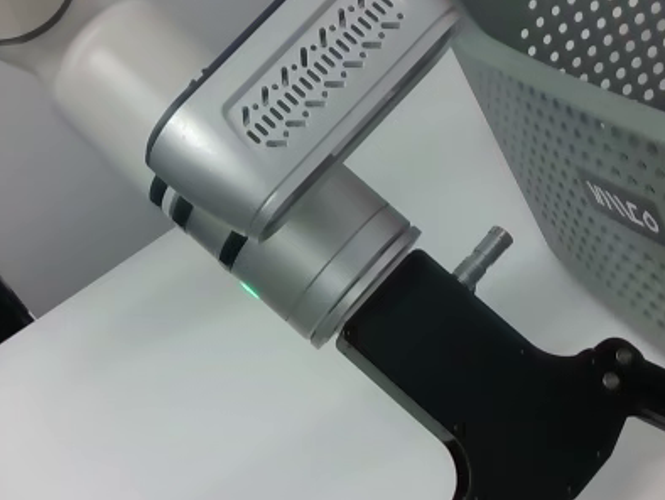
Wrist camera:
Operator: what depth is the point at [561, 293] at
A rough figure will do.
Robot: around 53 cm
Operator: what depth is the point at [159, 374] at
A rough figure will do.
Robot: around 67 cm
Operator: what depth is the point at [421, 406] at
A rough figure will do.
Robot: around 33 cm
Operator: what depth is the point at [14, 364] at
A rough figure will do.
Robot: around 78 cm
Operator: what depth is the point at [7, 205] at
A rough figure will do.
Robot: around 90 cm
Operator: what depth is the point at [524, 262] at
A rough figure will do.
Robot: around 57 cm
Operator: Say how far the point at [193, 149] is from the point at [524, 262]. A rough figure will do.
Robot: around 31 cm
